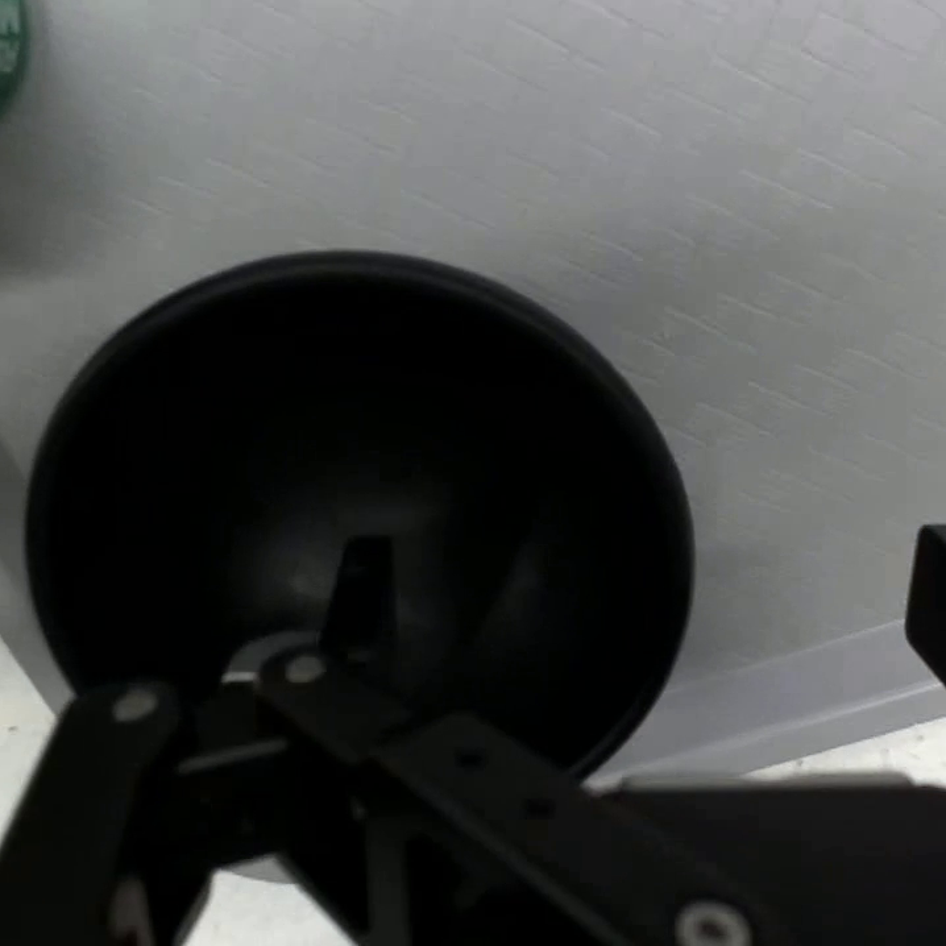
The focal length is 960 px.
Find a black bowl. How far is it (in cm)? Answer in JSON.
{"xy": [343, 397], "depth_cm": 19.8}
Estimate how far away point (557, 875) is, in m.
0.07
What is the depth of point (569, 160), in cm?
20.5
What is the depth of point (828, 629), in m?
0.25
